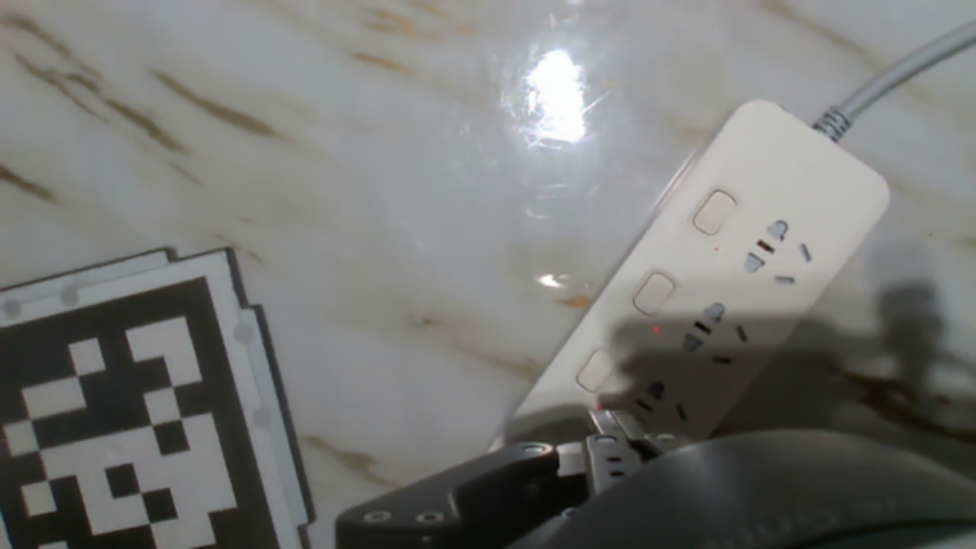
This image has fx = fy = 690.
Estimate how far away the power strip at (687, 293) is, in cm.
29.1
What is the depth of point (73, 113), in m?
0.349
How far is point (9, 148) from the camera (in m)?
0.355
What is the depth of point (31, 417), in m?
0.363
